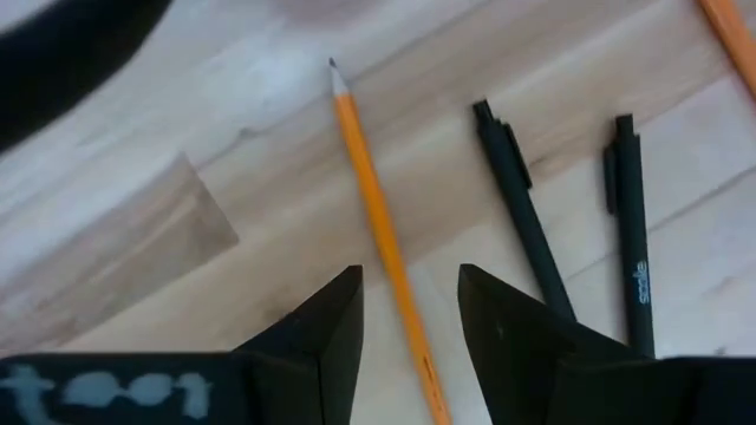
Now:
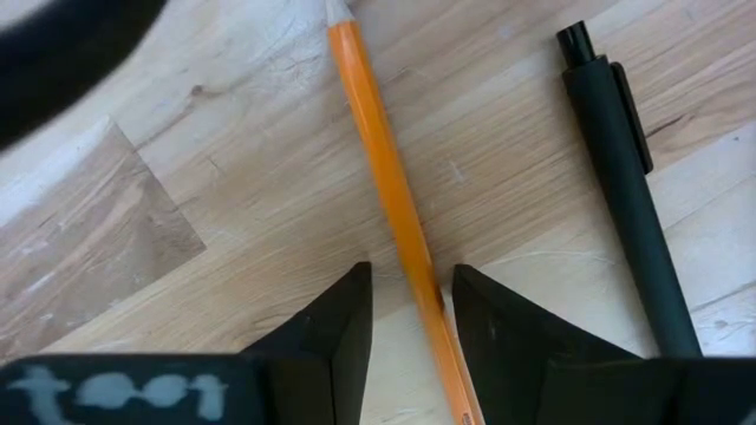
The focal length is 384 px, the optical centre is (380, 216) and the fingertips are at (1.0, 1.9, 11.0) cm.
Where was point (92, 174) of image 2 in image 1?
[161, 188]
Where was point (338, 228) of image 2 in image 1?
[334, 227]
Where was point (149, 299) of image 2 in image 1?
[192, 281]
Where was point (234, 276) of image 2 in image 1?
[259, 262]
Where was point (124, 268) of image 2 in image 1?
[175, 257]
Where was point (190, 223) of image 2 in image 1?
[230, 223]
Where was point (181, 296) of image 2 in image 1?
[218, 279]
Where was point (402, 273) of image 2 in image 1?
[379, 261]
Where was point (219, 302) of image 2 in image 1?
[247, 283]
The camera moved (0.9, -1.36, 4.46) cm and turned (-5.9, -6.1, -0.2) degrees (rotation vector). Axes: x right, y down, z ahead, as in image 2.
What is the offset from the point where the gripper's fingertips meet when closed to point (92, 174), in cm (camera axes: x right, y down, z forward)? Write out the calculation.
Match in image 1: (161, 188)
Lens distortion: small
Without the rotation = (161, 188) rotated by (5.9, 6.1, 0.2) degrees = (210, 150)
Parallax in x = 210 − 92 = 118 px
Pixels from centre = 210 − 380 = -170 px
Depth = (focal length × move right − pixels from centre × move ahead) ÷ parallax = (384 × 0.9 − (-170) × 4.46) ÷ 118 = (345.6 − (-758.2)) ÷ 118 = 1103.8 ÷ 118 = 9.4 cm
Right of the camera = (x − centre x) × depth ÷ focal length = (92 − 380) × 9.4 ÷ 384 = -7.1 cm
Down from the camera = (y − centre y) × depth ÷ focal length = (174 − 216) × 9.4 ÷ 384 = -1.0 cm
Offset = (right, down, depth) − fingertips = (-7.1, -1.0, 9.4) − (1.0, 1.9, 11.0) = (-8.1, -2.9, -1.6) cm
Between the fingers? no
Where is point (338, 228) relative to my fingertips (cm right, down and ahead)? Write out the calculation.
Match in image 1: (334, 227)
Lens distortion: small
Without the rotation = (334, 227) rotated by (5.9, 6.1, 0.2) degrees = (375, 187)
Parallax in y = 187 − 228 = -41 px
Pixels from centre = 187 − 216 = -29 px
Depth = (focal length × move down − pixels from centre × move ahead) ÷ parallax = (384 × (-1.36) − (-29) × 4.46) ÷ (-41) = (-522.24 − (-129.34)) ÷ (-41) = -392.9 ÷ (-41) = 9.6 cm
Right of the camera = (x − centre x) × depth ÷ focal length = (338 − 380) × 9.6 ÷ 384 = -1.1 cm
Down from the camera = (y − centre y) × depth ÷ focal length = (228 − 216) × 9.6 ÷ 384 = 0.3 cm
Offset = (right, down, depth) − fingertips = (-1.1, 0.3, 9.6) − (1.0, 1.9, 11.0) = (-2.1, -1.6, -1.4) cm
Between the fingers? no
